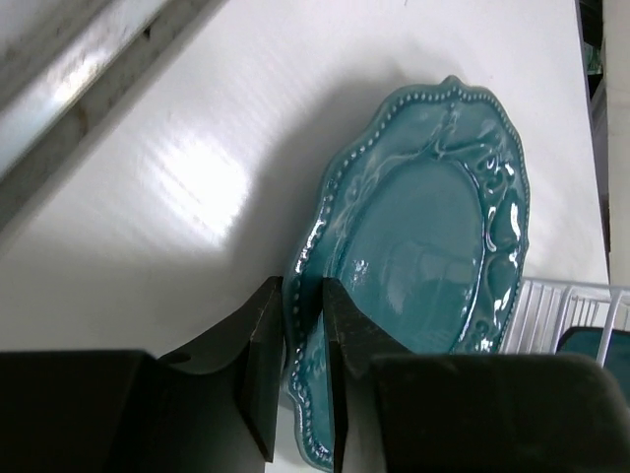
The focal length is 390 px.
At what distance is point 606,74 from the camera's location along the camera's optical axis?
14.69 inches

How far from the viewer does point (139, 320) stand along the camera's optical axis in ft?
0.378

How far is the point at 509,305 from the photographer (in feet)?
0.772

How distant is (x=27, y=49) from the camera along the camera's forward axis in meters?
0.091

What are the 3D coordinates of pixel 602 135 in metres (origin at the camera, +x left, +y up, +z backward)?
(-0.322, 0.120, -0.430)

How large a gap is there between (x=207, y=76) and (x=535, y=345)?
0.370 m

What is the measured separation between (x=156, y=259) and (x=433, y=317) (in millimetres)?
147

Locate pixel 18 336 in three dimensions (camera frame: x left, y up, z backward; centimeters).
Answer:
(7.6, -2.4, -9.6)

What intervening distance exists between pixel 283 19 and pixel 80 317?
113 millimetres

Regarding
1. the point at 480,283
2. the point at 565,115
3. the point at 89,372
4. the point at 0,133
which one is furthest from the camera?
the point at 565,115

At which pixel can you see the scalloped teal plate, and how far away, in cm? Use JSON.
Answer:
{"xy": [423, 237], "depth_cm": 18.6}

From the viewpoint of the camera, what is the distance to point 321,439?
0.151m

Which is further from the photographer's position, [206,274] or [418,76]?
[418,76]

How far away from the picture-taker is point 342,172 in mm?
131

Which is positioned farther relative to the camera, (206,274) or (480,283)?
(480,283)

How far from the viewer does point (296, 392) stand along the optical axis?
0.137 meters

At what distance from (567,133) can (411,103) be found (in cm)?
25.2

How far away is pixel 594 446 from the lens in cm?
2.9
